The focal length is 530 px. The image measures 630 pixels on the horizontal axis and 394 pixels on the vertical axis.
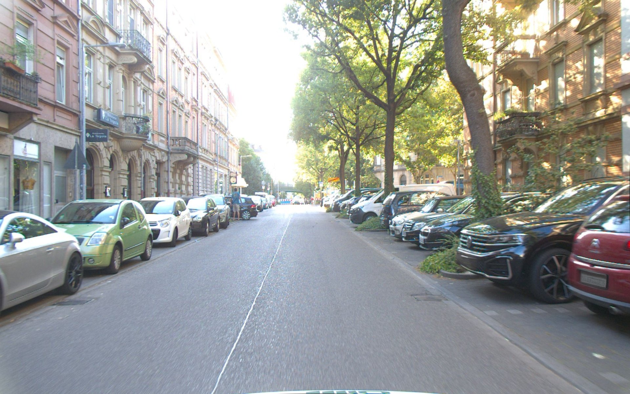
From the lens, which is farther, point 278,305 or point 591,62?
point 591,62

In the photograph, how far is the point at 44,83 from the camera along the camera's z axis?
19.0m

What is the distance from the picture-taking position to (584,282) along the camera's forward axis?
20.3ft

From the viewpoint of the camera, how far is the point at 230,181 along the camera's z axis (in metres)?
66.0

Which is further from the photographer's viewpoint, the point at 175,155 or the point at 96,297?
the point at 175,155

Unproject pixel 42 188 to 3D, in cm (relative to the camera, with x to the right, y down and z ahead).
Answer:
(-979, -19, 1870)

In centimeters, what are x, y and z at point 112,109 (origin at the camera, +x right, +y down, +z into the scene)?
(-1027, -399, 2619)

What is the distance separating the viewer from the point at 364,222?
23450 mm

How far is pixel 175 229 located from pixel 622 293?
13397 millimetres

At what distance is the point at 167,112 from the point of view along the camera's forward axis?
118 ft

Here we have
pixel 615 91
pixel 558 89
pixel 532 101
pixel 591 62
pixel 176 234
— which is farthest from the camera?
pixel 532 101

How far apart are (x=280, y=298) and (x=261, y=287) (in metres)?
1.09

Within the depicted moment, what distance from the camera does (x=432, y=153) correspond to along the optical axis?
44060 mm

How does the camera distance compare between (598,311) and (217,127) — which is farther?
(217,127)

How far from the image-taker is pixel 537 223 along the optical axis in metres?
7.55

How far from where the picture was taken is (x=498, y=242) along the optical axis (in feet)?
25.1

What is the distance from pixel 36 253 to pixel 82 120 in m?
16.0

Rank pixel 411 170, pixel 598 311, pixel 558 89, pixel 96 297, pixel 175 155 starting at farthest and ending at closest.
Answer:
pixel 411 170 > pixel 175 155 > pixel 558 89 > pixel 96 297 > pixel 598 311

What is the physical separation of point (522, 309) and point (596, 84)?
15.7m

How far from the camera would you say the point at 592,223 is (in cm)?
624

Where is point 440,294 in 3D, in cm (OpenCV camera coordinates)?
(191, 152, 844)

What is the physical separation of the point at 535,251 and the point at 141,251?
8766 mm

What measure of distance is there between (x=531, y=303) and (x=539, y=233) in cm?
94
